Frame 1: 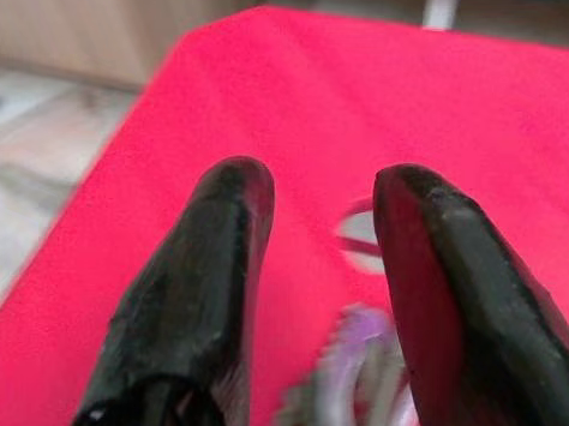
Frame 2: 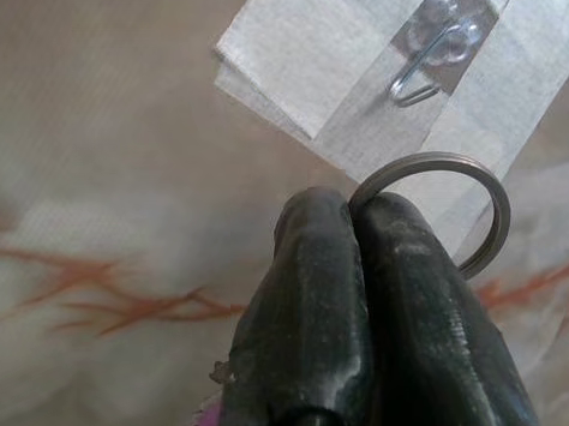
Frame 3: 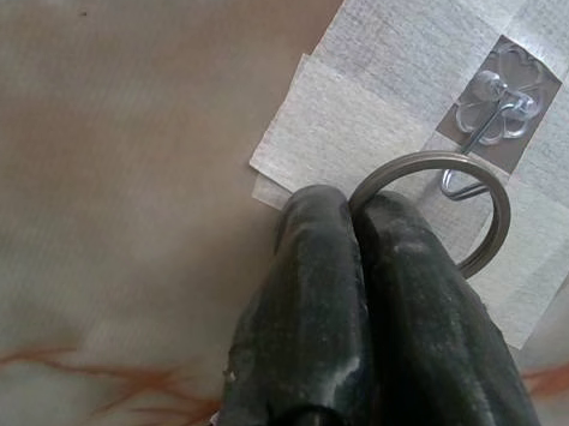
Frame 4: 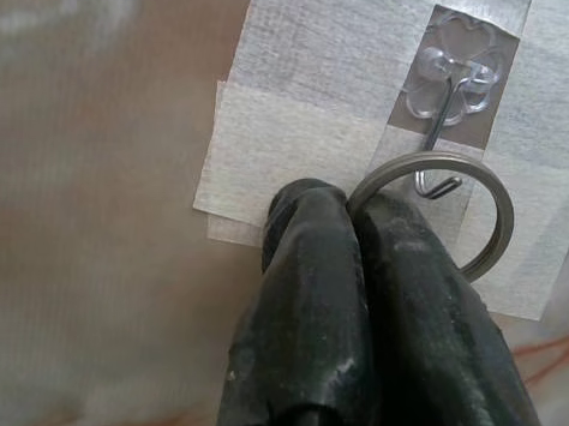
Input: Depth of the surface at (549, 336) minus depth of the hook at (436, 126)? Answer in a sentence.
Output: The distance from the camera to the surface at (549, 336) exceeds that to the hook at (436, 126) by 3.6cm.
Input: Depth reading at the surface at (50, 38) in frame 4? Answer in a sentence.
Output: The surface at (50, 38) in frame 4 has a depth from the camera of 9.1cm.
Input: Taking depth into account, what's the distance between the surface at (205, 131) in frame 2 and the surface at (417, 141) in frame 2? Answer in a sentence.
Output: Measured in 3D, the distance from the surface at (205, 131) in frame 2 to the surface at (417, 141) in frame 2 is 6.4cm.
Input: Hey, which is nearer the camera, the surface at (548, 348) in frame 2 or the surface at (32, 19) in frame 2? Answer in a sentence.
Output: From the camera's viewpoint, the closer of the surface at (548, 348) in frame 2 and the surface at (32, 19) in frame 2 is the surface at (32, 19) in frame 2.
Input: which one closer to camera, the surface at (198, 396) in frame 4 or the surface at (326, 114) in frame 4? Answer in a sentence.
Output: In the depth comparison of the surface at (198, 396) in frame 4 and the surface at (326, 114) in frame 4, the closer one is the surface at (326, 114) in frame 4.
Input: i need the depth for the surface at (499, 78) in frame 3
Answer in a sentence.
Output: The range from the camera to the surface at (499, 78) in frame 3 is 11.5cm.
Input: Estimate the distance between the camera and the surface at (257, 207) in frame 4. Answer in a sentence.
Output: The distance from the camera to the surface at (257, 207) in frame 4 comes out to 11.1cm.
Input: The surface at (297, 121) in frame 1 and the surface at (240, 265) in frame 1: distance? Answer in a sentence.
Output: distance from the surface at (297, 121) in frame 1 to the surface at (240, 265) in frame 1 is roughly 16.5cm
